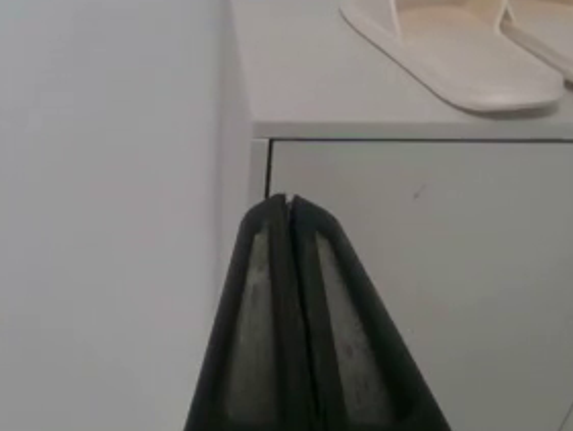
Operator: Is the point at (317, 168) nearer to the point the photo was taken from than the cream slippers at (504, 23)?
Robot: Yes.
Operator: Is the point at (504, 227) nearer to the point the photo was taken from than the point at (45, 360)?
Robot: Yes.
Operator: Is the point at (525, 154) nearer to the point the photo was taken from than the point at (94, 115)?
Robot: Yes.
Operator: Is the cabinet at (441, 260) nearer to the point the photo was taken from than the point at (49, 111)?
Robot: Yes.
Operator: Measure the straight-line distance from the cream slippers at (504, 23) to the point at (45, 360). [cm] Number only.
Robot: 57.3
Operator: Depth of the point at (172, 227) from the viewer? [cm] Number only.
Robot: 64.0
